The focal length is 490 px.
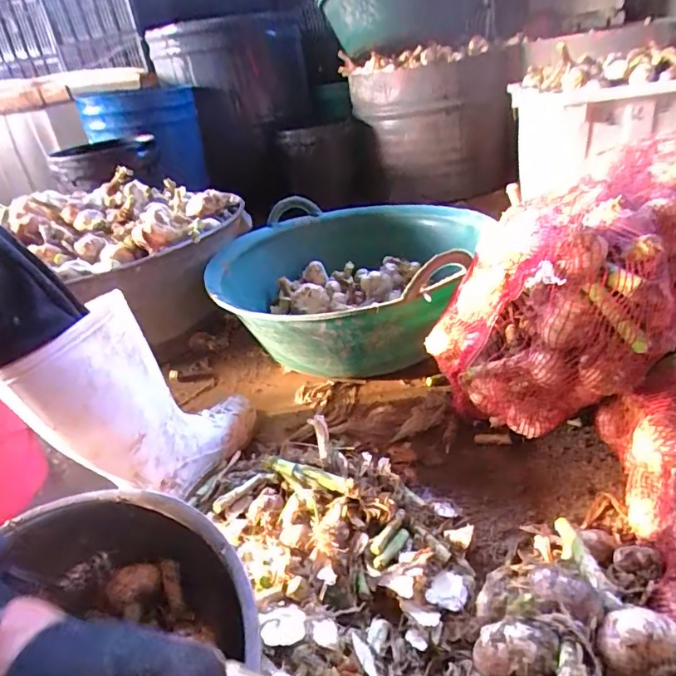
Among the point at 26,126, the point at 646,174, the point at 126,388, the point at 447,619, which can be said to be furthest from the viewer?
the point at 26,126

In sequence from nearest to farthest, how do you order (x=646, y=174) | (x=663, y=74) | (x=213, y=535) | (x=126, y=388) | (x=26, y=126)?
(x=213, y=535), (x=126, y=388), (x=646, y=174), (x=663, y=74), (x=26, y=126)

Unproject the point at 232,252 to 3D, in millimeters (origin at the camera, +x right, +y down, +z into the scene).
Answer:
(-212, -174, 993)

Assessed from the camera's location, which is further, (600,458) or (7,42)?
(7,42)

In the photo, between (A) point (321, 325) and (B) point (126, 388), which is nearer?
(B) point (126, 388)

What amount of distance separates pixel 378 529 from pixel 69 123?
1583 mm

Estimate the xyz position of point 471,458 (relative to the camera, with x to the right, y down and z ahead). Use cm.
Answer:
(17.9, 16.1, 65.8)

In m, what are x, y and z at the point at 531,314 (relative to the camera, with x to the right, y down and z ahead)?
(0.206, -0.025, 0.522)

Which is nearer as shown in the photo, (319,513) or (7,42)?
(319,513)

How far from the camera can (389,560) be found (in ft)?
1.659

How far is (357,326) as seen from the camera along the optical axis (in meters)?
0.711

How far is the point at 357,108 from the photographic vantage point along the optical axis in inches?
64.33

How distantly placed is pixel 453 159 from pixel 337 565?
143.4 centimetres

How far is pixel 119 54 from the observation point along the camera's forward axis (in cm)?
186.4

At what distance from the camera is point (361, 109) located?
5.360 feet

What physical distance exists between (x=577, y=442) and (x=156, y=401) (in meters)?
0.544

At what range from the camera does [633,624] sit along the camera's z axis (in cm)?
34.1

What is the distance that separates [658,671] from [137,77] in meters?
2.135

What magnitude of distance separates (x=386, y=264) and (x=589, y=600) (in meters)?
0.794

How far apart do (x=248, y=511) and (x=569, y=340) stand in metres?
0.400

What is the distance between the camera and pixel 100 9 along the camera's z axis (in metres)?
1.805

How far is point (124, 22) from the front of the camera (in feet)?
5.856

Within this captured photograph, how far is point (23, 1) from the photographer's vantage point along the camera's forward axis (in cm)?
188.2
